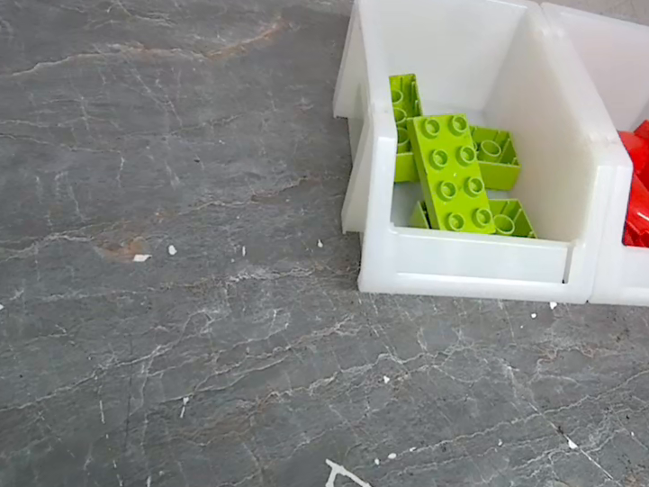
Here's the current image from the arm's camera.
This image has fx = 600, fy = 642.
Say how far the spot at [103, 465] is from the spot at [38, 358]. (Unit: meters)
The distance separating the spot at [103, 465] and the spot at [38, 358] is roughly 0.052 m.
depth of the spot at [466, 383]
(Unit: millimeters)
The estimated depth of the spot at [466, 383] from the camera is 283 mm.
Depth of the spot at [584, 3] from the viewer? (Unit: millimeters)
The spot at [584, 3] appears at a camera distance of 558 mm.
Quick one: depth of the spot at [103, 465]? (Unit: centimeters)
The depth of the spot at [103, 465] is 24.0 cm.
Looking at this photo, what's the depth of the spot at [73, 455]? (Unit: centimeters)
Along the camera's viewing axis, the spot at [73, 455] is 24.0 cm out.
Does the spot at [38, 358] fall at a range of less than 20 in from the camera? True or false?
true
